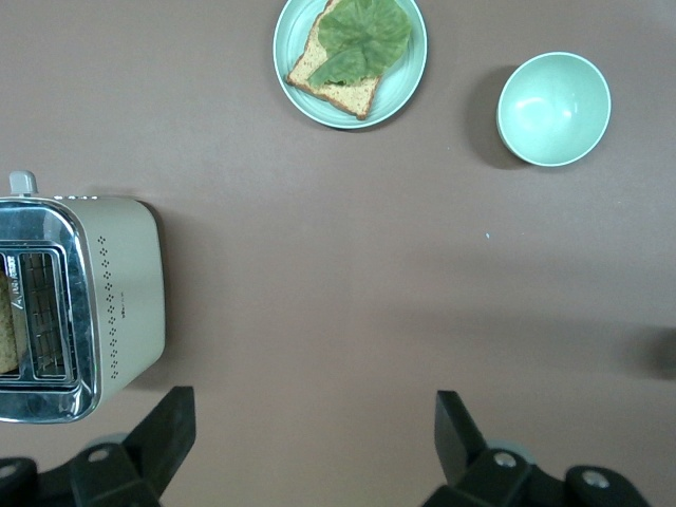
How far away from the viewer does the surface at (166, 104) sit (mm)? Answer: 569 millimeters
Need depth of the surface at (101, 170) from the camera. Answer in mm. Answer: 587 millimeters
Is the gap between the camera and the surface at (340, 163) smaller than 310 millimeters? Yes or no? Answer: no
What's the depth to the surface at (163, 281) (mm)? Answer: 591 millimeters
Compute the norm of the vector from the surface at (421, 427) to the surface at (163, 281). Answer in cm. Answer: 44.3 centimeters
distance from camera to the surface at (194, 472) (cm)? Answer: 65.1 centimeters
